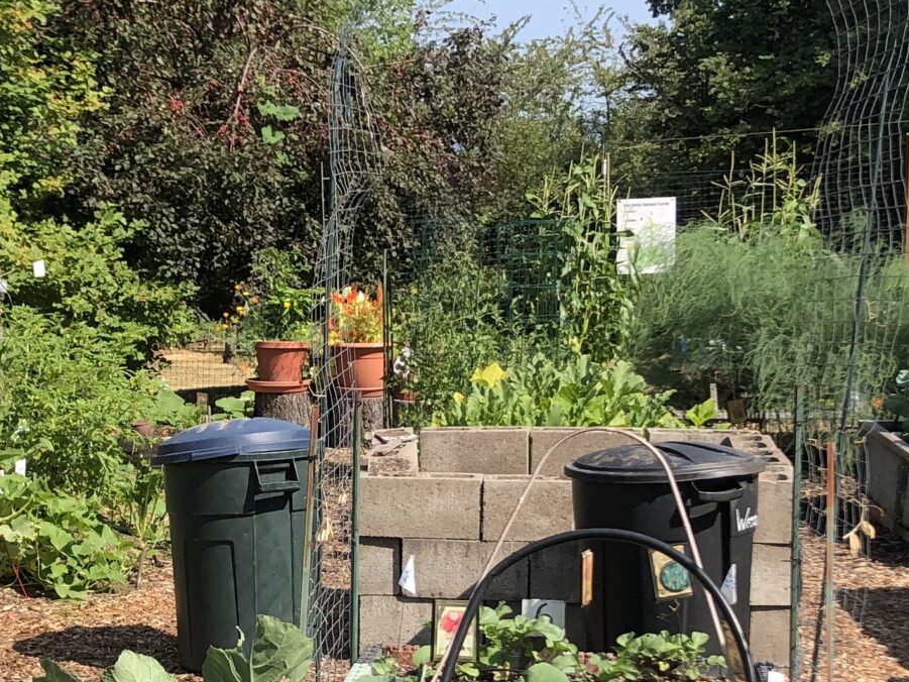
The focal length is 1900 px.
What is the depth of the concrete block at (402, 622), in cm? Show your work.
Edge pixels: (359, 619), (434, 619)
True size ≈ 28.4 cm
Size in pixels = 434 − 359 = 75 px
Depth = focal length × true size ÷ size in pixels = 1900 × 28.4 ÷ 75 = 719.5 cm
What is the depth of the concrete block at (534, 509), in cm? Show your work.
Edge pixels: (482, 513), (573, 513)
True size ≈ 34.1 cm
Size in pixels = 573 − 482 = 91 px
Depth = focal length × true size ÷ size in pixels = 1900 × 34.1 ÷ 91 = 712.0 cm
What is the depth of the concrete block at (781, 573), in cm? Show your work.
Edge pixels: (751, 576), (820, 576)
True size ≈ 24.9 cm
Size in pixels = 820 − 751 = 69 px
Depth = focal length × true size ÷ size in pixels = 1900 × 24.9 ÷ 69 = 685.7 cm
